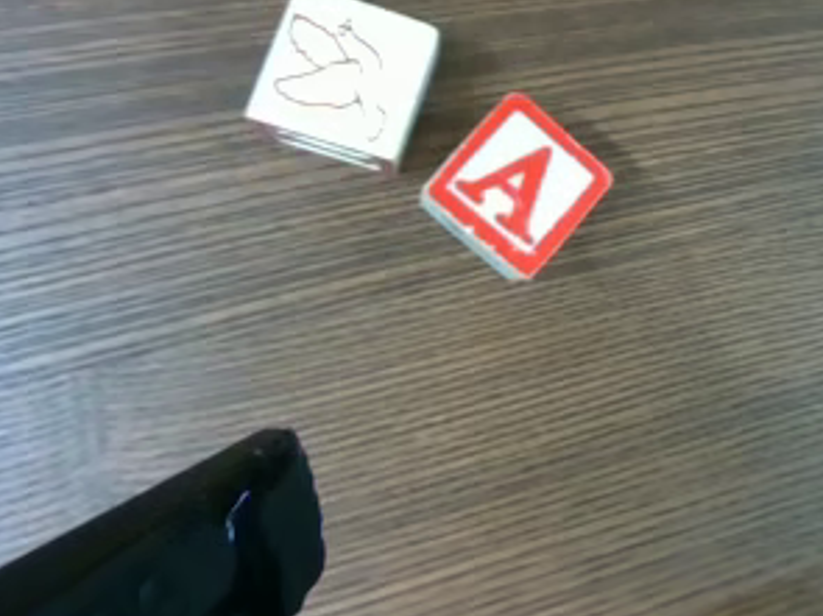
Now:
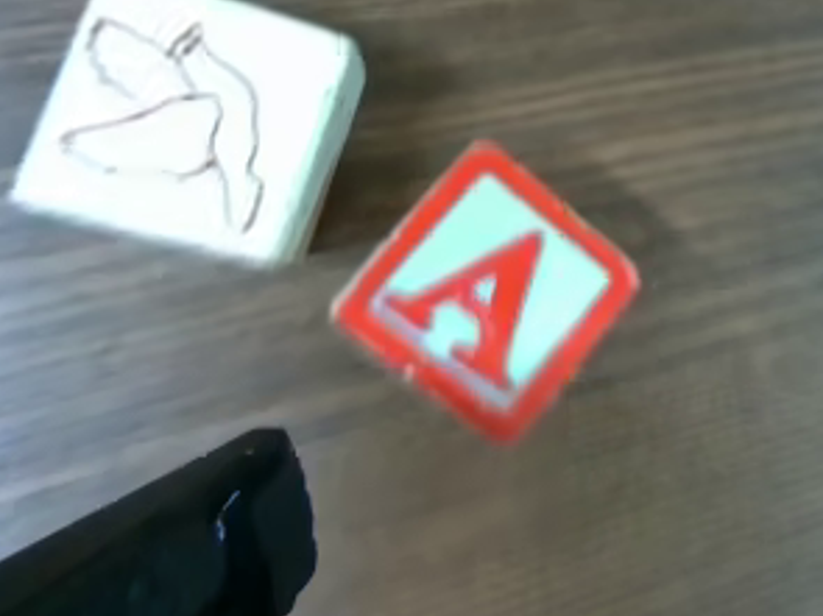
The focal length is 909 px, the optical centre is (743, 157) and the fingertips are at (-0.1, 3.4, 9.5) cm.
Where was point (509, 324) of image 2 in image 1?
[531, 201]
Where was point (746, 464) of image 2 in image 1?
[689, 328]
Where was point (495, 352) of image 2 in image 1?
[522, 218]
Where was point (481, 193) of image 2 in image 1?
[514, 122]
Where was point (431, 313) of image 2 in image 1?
[483, 193]
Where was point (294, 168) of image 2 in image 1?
[403, 105]
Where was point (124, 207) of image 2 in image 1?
[306, 124]
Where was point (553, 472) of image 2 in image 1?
[556, 325]
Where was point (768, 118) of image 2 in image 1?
[706, 92]
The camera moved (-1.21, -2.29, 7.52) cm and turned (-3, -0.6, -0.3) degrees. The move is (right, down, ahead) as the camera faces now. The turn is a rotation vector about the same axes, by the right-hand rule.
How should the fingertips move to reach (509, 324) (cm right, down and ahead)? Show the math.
Match in image 1: (531, 201)
Lens distortion: small
Without the rotation = (531, 201) rotated by (3, 0.6, 0.3) degrees = (541, 152)
Disparity in y = 152 − 324 = -172 px
Pixels from centre = 152 − 157 = -5 px
Depth = (focal length × move down − pixels from centre × move ahead) / disparity = (909 × (-2.29) − (-5) × 7.52) / (-172) = (-2081.61 − (-37.6)) / (-172) = -2044.01 / (-172) = 11.9 cm
Right of the camera = (x − centre x) × depth / focal length = (509 − 743) × 11.9 / 909 = -3.1 cm
Down from the camera = (y − centre y) × depth / focal length = (324 − 157) × 11.9 / 909 = 2.2 cm
Offset = (right, down, depth) − fingertips = (-3.1, 2.2, 11.9) − (-0.1, 3.4, 9.5) = (-3.0, -1.2, 2.4) cm
Between the fingers? no
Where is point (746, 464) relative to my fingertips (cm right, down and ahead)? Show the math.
Match in image 1: (689, 328)
Lens distortion: small
Without the rotation = (689, 328) rotated by (3, 0.6, 0.3) degrees = (698, 279)
Disparity in y = 279 − 464 = -185 px
Pixels from centre = 279 − 157 = 122 px
Depth = (focal length × move down − pixels from centre × move ahead) / disparity = (909 × (-2.29) − 122 × 7.52) / (-185) = (-2081.61 − 917.44) / (-185) = -2999.05 / (-185) = 16.2 cm
Right of the camera = (x − centre x) × depth / focal length = (746 − 743) × 16.2 / 909 = 0.1 cm
Down from the camera = (y − centre y) × depth / focal length = (464 − 157) × 16.2 / 909 = 5.5 cm
Offset = (right, down, depth) − fingertips = (0.1, 5.5, 16.2) − (-0.1, 3.4, 9.5) = (0.2, 2.1, 6.7) cm
Between the fingers? no
